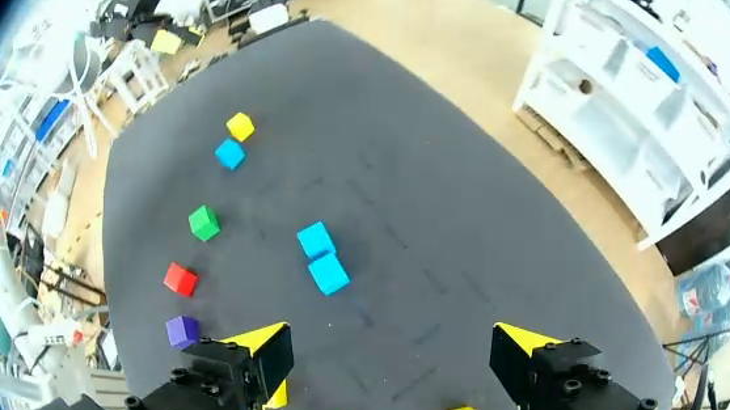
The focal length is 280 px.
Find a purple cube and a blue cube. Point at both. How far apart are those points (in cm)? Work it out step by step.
Purple cube: at (185, 330), depth ≈ 22.7 cm
Blue cube: at (328, 271), depth ≈ 26.9 cm
Difference across the image ≈ 18.6 cm
Depth difference = 26.9 - 22.7 = 4.2 cm
Distance = √(difference across the image² + depth difference²) = √(18.6² + 4.2²) = 19.1 cm
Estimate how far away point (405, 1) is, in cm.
221.1
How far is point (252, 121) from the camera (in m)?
0.400
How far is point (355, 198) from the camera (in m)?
0.340
